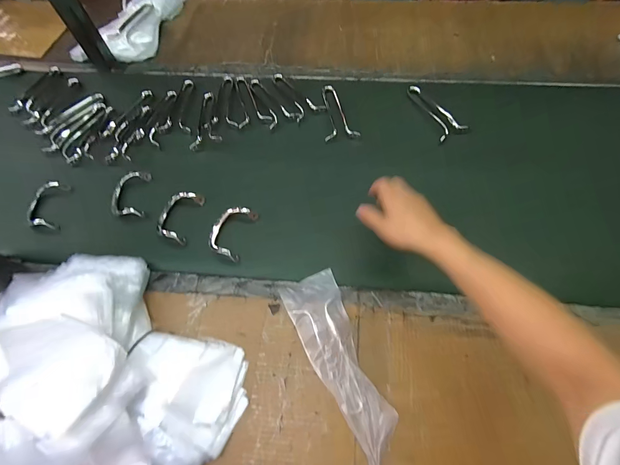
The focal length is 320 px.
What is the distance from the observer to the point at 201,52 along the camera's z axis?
2.623ft

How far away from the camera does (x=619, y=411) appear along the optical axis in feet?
0.81

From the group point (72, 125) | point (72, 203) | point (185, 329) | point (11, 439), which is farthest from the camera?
point (72, 125)

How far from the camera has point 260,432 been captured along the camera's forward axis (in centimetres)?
43.3

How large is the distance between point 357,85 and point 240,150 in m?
0.30

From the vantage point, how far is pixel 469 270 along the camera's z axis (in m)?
0.37

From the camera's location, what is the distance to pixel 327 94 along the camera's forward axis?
71.1cm

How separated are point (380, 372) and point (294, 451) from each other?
0.16m

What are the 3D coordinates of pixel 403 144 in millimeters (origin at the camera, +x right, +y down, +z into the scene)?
(204, -191, 690)

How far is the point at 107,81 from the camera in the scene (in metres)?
0.75

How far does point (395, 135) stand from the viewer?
69.0 cm

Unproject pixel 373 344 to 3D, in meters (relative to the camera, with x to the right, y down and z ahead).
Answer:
(0.096, 0.169, 0.476)

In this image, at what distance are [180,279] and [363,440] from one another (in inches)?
14.58

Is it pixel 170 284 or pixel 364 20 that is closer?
pixel 170 284

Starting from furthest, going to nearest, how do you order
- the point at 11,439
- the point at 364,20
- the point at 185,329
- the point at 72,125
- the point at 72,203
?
the point at 364,20 → the point at 72,125 → the point at 72,203 → the point at 185,329 → the point at 11,439

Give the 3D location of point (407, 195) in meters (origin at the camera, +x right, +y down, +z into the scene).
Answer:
(0.138, -0.052, 0.450)

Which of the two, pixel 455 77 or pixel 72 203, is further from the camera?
pixel 455 77

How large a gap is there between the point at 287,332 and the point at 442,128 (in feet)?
1.65

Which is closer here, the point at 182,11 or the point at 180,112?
the point at 180,112

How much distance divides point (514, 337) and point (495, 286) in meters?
0.06

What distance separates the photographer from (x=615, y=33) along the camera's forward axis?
2.534 feet

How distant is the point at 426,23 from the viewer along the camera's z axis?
83.0 centimetres

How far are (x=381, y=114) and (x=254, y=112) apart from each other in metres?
0.28
